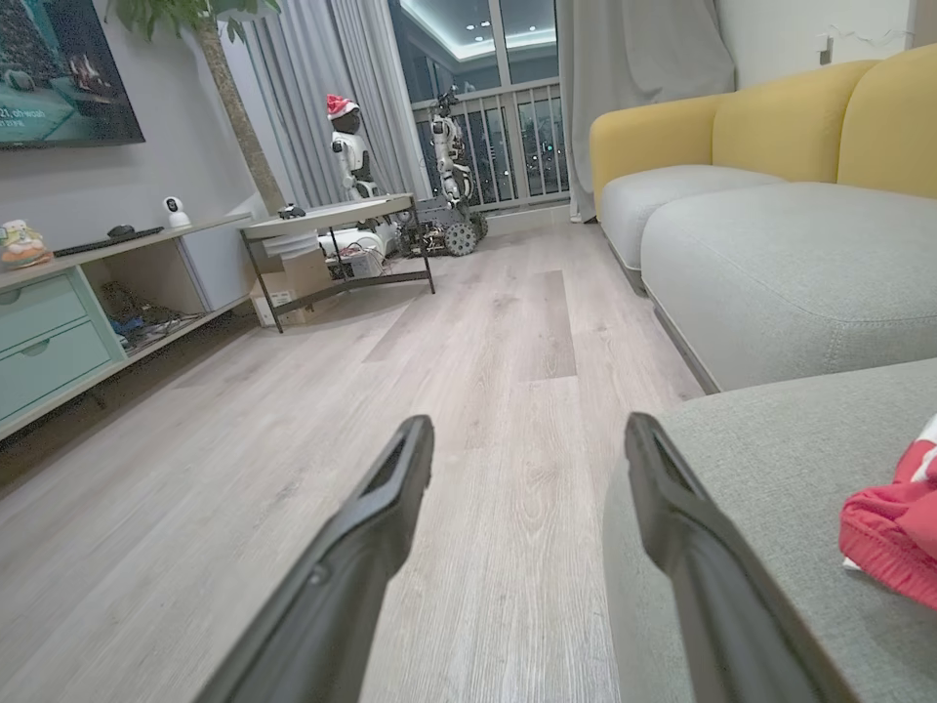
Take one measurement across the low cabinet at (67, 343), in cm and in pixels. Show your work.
Actual size: about 37.1 cm
Edge pixels: (24, 269), (92, 386)
Size in the image = sqrt((92 - 24)^2 + (386 - 269)^2) = 135 px
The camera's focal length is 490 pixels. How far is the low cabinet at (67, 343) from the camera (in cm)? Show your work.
Depth = focal length * actual size / size in the image = 490 * 37.1 / 135 = 134.7 cm
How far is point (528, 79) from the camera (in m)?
3.444
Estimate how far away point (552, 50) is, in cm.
337.5
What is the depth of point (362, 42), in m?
3.152
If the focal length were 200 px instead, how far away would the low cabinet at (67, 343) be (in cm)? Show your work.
Depth = focal length * actual size / size in the image = 200 * 37.1 / 135 = 55.0 cm
